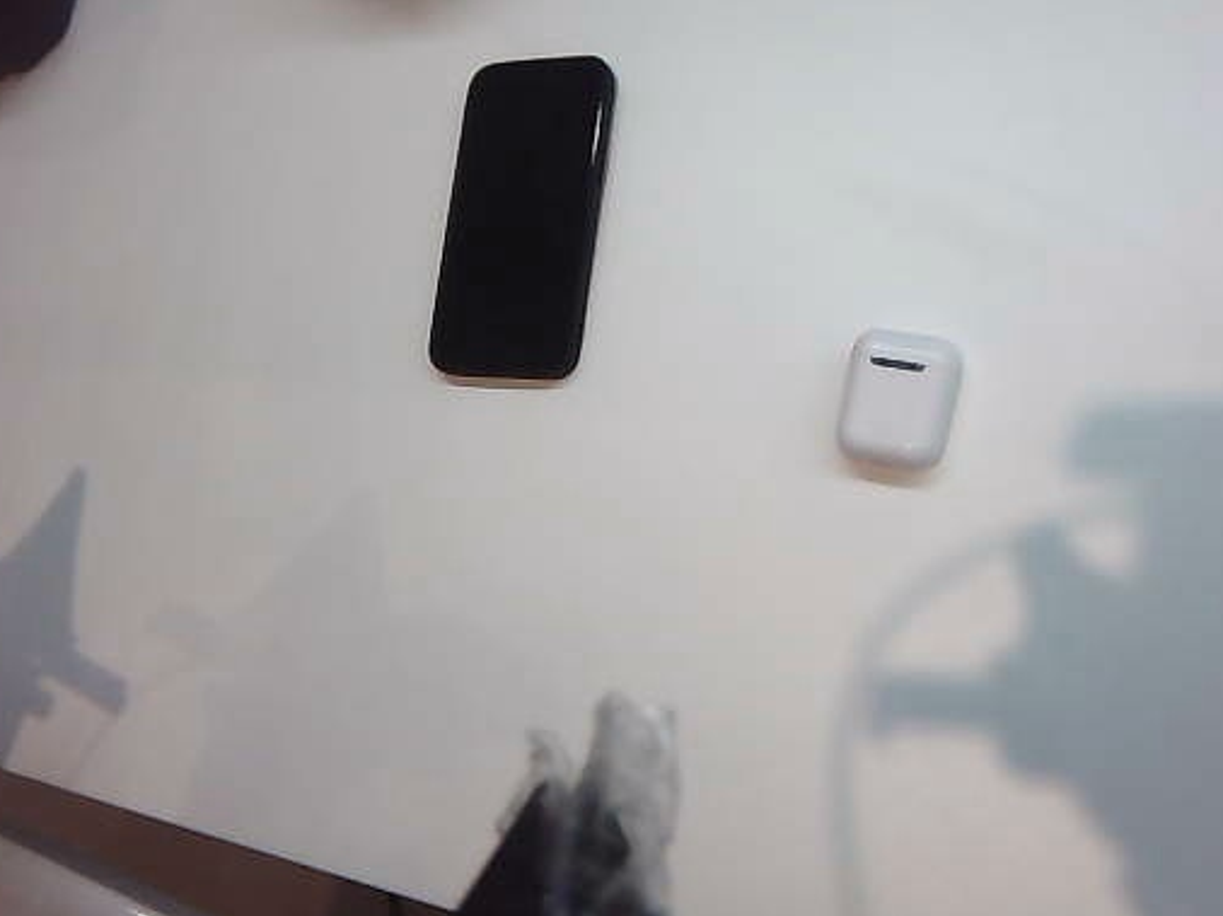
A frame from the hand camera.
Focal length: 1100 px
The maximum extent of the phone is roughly 16.4 cm.
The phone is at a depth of 53.4 cm.
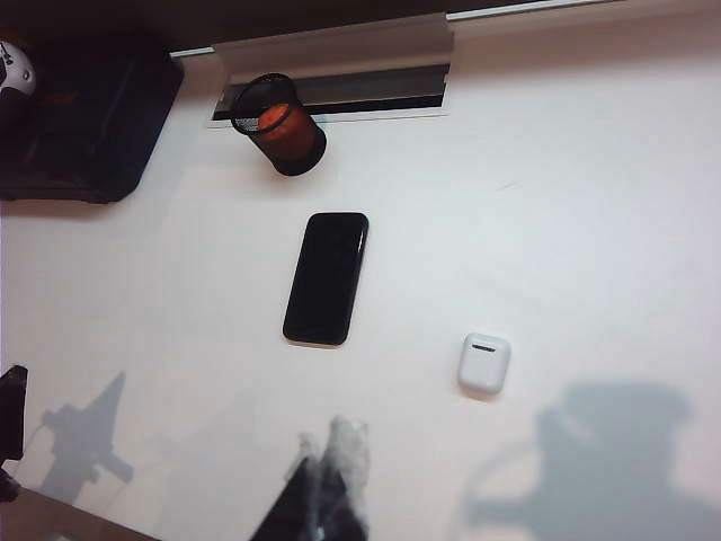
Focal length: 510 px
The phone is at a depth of 58.6 cm.
